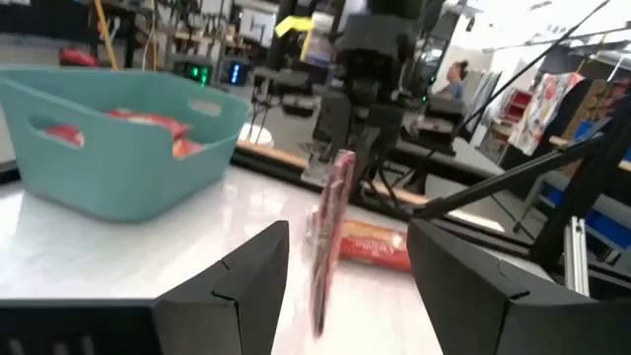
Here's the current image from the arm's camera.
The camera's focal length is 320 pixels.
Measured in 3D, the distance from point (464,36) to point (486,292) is 5.70 metres.
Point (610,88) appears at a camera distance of 3.19 metres.
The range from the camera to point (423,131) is 0.31 metres.
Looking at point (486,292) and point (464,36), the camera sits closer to point (486,292).
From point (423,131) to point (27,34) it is 5.65 metres.
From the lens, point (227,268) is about 0.07 metres away.
